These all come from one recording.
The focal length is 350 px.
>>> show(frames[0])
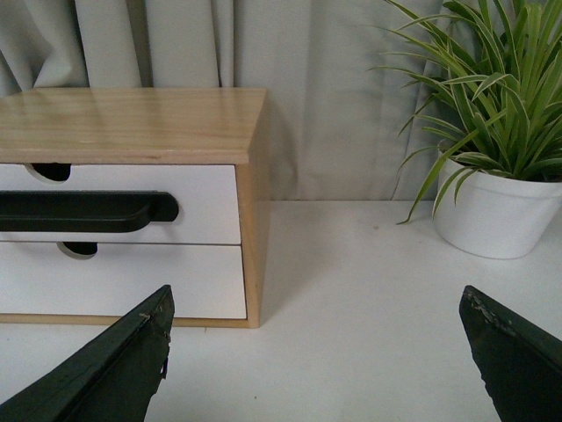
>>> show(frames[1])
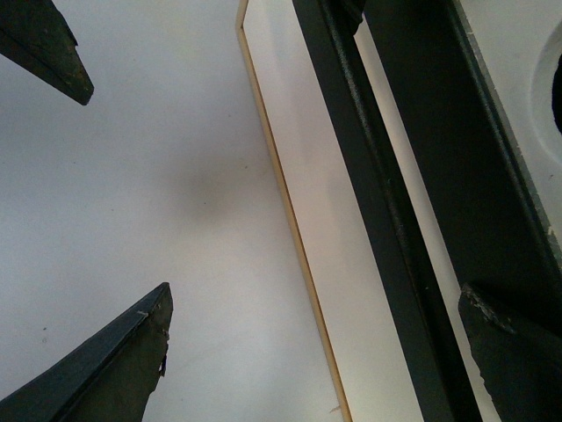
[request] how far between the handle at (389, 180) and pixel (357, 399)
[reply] Around 16.8 centimeters.
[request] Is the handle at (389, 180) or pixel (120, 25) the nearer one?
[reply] The handle at (389, 180).
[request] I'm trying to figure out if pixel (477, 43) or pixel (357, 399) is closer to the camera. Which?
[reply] Pixel (477, 43).
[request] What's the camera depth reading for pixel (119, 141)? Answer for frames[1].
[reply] Around 22.9 centimeters.
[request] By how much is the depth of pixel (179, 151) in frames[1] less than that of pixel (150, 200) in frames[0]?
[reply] 5.9 centimeters.
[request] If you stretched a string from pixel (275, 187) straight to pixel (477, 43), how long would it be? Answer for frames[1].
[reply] Around 17.7 centimeters.
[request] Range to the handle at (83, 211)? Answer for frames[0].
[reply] Around 29.1 centimeters.
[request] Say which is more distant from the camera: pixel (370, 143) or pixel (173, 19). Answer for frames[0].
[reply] Pixel (370, 143).
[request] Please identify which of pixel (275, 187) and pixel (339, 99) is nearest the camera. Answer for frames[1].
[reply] Pixel (339, 99).
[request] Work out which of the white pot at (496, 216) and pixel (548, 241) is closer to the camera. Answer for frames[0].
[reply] The white pot at (496, 216).
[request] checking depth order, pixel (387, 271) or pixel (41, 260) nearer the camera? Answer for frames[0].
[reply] Pixel (41, 260).
